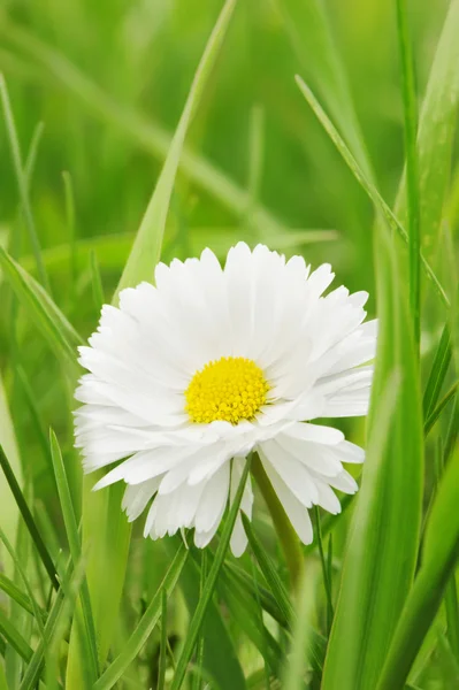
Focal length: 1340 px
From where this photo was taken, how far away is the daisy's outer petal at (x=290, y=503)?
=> 11.9 cm
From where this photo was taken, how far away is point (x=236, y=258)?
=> 12.8 cm
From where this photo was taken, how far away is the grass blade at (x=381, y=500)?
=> 10.6 cm
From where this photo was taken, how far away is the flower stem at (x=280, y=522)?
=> 12.1 cm
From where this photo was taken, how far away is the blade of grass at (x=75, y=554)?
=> 11.6 cm
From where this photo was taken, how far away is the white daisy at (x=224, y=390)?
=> 12.3 cm
